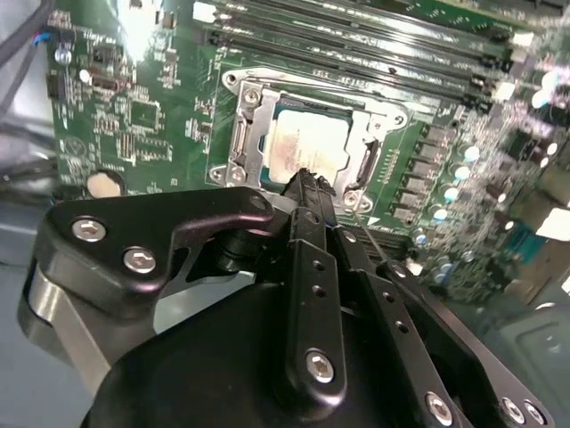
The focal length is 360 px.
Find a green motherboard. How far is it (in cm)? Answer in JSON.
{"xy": [426, 104], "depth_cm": 19.1}
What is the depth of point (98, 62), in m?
0.181
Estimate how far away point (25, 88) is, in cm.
20.4
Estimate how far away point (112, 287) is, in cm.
6.4
